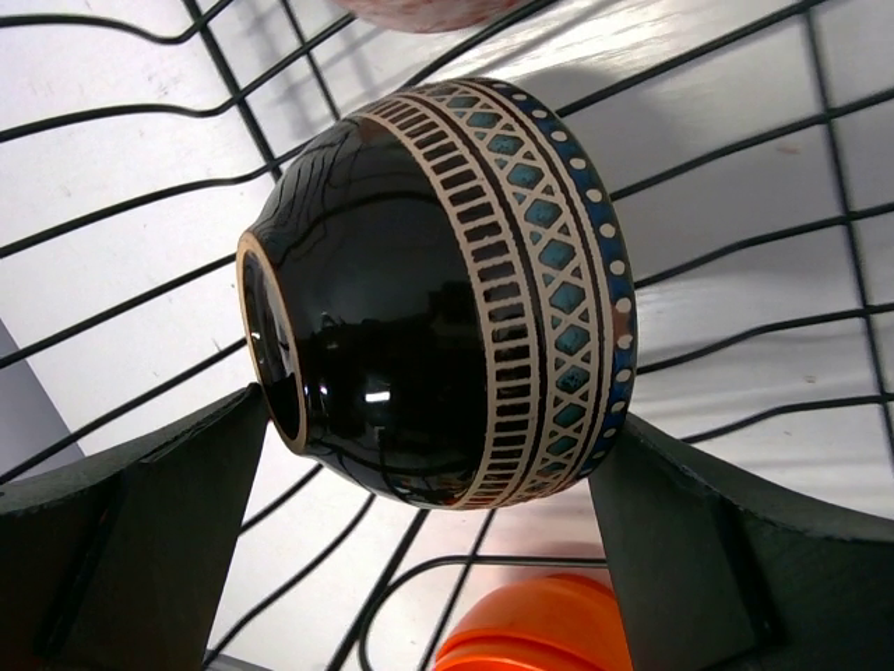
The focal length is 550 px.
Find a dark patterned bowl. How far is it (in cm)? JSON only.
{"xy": [447, 280], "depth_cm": 9.2}
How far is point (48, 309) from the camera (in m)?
0.366
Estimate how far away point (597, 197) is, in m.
0.098
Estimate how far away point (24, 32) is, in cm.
26.0
